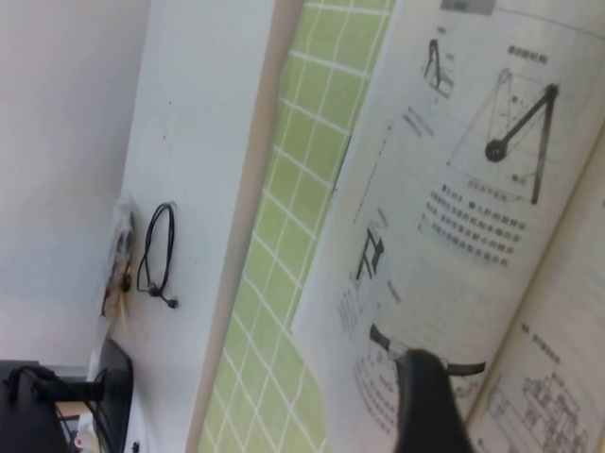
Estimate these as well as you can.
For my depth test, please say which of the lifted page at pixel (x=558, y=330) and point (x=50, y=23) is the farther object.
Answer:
point (x=50, y=23)
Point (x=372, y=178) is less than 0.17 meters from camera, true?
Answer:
no
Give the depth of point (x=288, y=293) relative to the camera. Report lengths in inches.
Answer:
17.9 inches
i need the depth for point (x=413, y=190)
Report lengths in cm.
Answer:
29.8 centimeters
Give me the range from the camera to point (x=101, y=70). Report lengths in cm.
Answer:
100.1 centimeters
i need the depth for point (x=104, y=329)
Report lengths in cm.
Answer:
102.9 centimeters
